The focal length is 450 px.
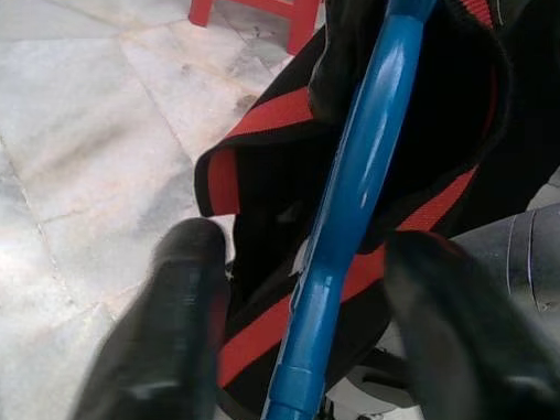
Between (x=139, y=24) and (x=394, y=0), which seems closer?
(x=394, y=0)

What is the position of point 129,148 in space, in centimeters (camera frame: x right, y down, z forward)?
(-31.7, -12.9, 92.8)

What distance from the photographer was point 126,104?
0.985 meters

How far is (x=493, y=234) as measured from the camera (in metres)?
0.304

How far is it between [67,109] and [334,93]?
96.4cm

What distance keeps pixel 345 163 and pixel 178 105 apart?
0.966 m

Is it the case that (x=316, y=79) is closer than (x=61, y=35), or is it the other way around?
(x=316, y=79)

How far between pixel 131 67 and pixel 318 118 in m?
1.031

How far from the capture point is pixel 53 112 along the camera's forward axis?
3.065 ft

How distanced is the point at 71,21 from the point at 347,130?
1.201m

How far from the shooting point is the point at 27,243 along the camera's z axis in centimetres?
78.0

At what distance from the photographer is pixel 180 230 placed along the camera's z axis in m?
0.093

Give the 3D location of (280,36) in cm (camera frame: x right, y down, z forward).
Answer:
(0.1, -47.5, 121.7)

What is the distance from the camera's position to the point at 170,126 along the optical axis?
0.978 meters

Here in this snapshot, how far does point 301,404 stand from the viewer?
0.102 metres

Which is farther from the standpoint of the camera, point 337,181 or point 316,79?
point 316,79

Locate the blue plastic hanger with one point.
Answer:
[366, 185]

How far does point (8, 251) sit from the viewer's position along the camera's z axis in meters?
0.765
